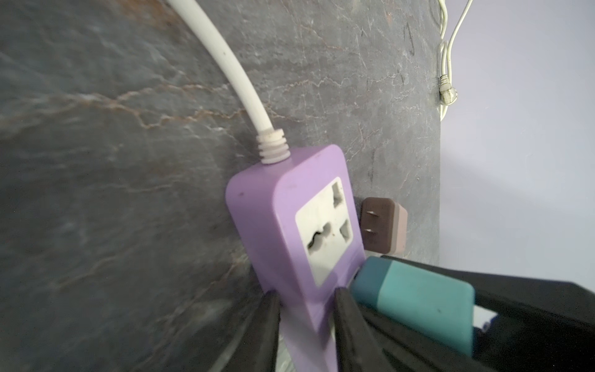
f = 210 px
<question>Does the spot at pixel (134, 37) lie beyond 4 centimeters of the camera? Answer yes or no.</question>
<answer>yes</answer>
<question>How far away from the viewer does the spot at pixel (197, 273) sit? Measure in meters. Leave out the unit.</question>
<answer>0.081</answer>
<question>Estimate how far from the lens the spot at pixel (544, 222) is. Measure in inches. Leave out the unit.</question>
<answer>15.8</answer>
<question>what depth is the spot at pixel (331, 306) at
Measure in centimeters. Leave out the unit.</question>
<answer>9.3</answer>
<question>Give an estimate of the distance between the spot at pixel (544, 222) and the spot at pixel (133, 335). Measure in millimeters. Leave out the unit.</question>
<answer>620</answer>
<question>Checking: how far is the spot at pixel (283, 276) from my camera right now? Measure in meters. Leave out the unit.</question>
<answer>0.082</answer>
